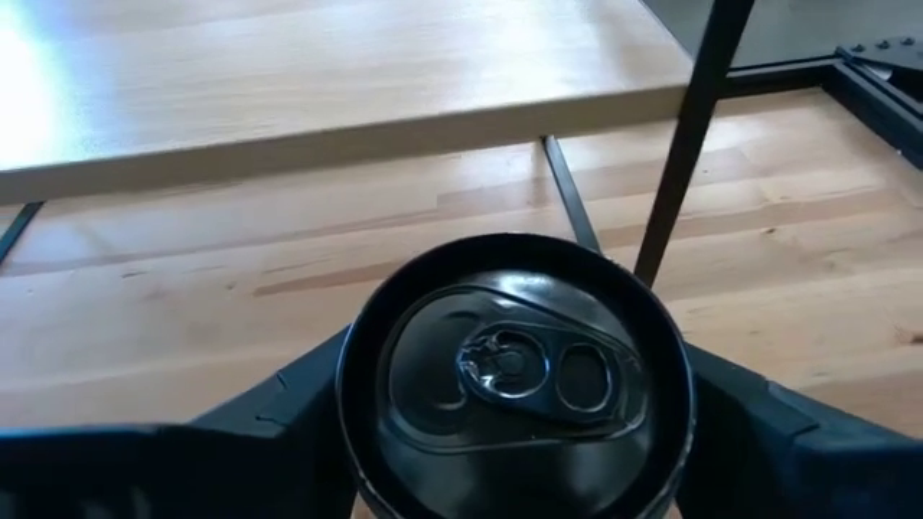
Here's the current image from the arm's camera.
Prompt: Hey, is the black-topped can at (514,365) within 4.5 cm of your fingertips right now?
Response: Yep.

